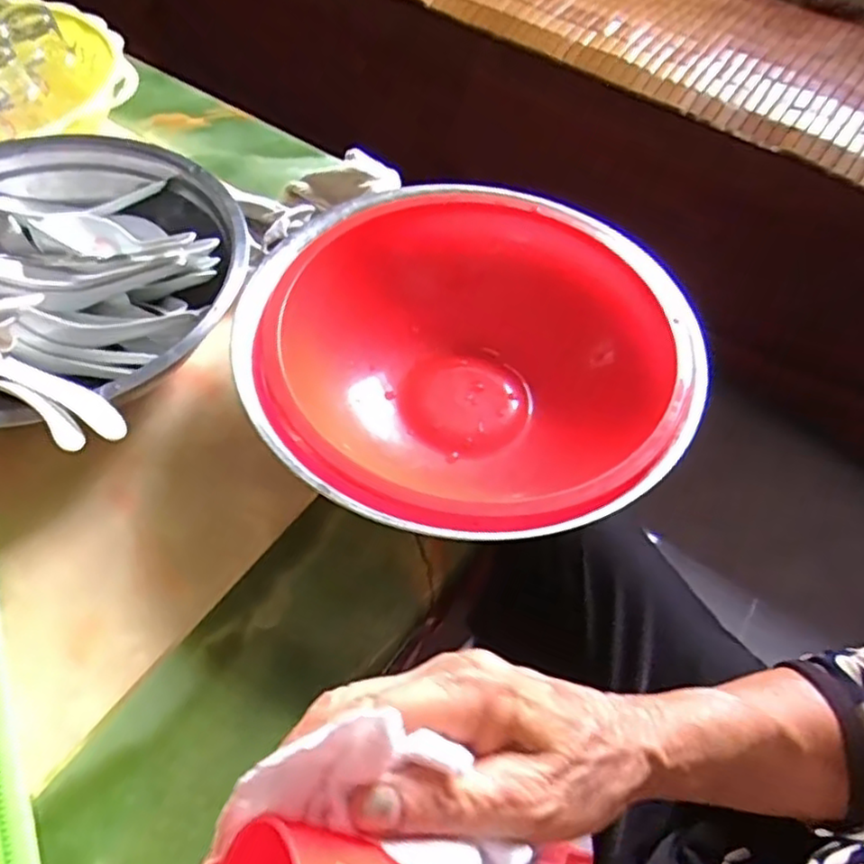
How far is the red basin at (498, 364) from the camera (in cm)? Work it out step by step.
Endpoints: (230, 361), (709, 361)
True size ≈ 30.8 cm
Apparent size = 709 − 230 = 479 px
Focal length ≈ 690 px
Distance = focal length × true size / apparent size = 690 × 30.8 / 479 = 44.4 cm
